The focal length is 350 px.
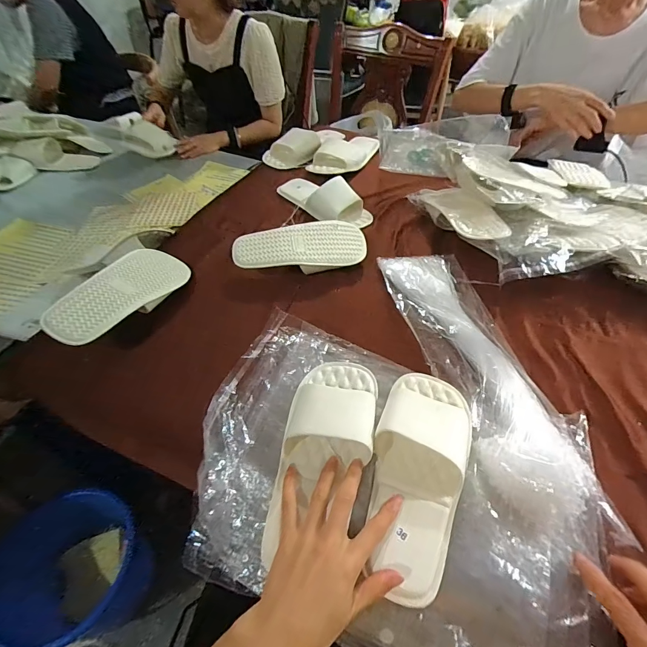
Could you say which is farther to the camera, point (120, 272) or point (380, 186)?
point (380, 186)

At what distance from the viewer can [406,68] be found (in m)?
1.26

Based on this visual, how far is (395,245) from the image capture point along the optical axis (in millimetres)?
681

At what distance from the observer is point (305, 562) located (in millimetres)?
299

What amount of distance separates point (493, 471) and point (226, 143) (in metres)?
1.21

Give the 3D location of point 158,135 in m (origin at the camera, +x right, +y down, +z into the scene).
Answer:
(-0.486, -0.554, 1.037)

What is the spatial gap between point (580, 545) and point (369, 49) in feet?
4.96

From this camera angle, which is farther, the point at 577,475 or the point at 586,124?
the point at 586,124

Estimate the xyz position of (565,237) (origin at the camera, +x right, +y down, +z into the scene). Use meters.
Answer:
(0.383, -0.136, 0.558)

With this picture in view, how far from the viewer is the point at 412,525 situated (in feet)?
1.15

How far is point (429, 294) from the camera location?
1.811ft

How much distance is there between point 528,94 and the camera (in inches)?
33.78

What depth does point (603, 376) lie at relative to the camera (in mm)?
481

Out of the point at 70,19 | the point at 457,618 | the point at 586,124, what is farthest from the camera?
the point at 70,19

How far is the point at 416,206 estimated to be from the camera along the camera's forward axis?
29.86 inches

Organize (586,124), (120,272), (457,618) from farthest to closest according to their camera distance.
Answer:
1. (586,124)
2. (120,272)
3. (457,618)

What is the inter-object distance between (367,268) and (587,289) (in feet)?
1.22

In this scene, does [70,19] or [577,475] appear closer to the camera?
[577,475]

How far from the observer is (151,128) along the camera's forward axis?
1.02m

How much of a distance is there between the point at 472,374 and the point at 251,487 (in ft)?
1.02

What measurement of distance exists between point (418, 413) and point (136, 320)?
15.86 inches

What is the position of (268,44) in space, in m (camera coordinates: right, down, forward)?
(-0.164, -0.834, 1.053)

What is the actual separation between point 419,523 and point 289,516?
13.0 centimetres
